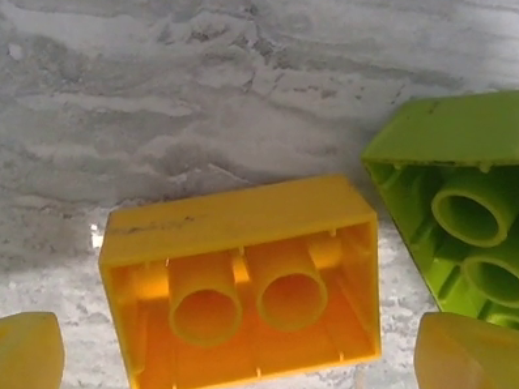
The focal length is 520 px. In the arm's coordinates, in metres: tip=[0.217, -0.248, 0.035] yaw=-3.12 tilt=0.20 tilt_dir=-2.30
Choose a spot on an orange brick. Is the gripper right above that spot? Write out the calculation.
Orange brick: at (241, 285)
Where the gripper would land: (237, 334)
Error right in the picture ~ 0.001 m
Error up in the picture ~ 0.009 m
Picture right, in the arm's axes = (cos(yaw), sin(yaw)) = (cos(-3.12), sin(-3.12)) = (-1.000, -0.022)
Picture up, in the arm's axes = (-sin(yaw), cos(yaw)) = (0.022, -1.000)
Move = error right * picture right + error up * picture up = 0.001 * (-1.000, -0.022) + 0.009 * (0.022, -1.000) = (-0.001, -0.009) m
Target = tip + move = (0.217, -0.248) + (-0.001, -0.009) = (0.216, -0.257) m
Distance to move = sqrt((-0.001)**2 + (-0.009)**2) = 0.009 m
Lined up (within 0.02 m)? 0.009 < 0.02, so yes
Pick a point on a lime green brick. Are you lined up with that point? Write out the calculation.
Lime green brick: at (500, 213)
Where the gripper would land: (237, 334)
Error right in the picture ~ 0.043 m
Error up in the picture ~ 0.026 m
Picture right, in the arm's axes = (cos(yaw), sin(yaw)) = (cos(-3.12), sin(-3.12)) = (-1.000, -0.022)
Picture up, in the arm's axes = (-sin(yaw), cos(yaw)) = (0.022, -1.000)
Move = error right * picture right + error up * picture up = 0.043 * (-1.000, -0.022) + 0.026 * (0.022, -1.000) = (-0.042, -0.027) m
Target = tip + move = (0.217, -0.248) + (-0.042, -0.027) = (0.175, -0.275) m
Distance to move = sqrt((-0.042)**2 + (-0.027)**2) = 0.050 m
Lined up (within 0.02 m)? 0.050 >= 0.02, so no
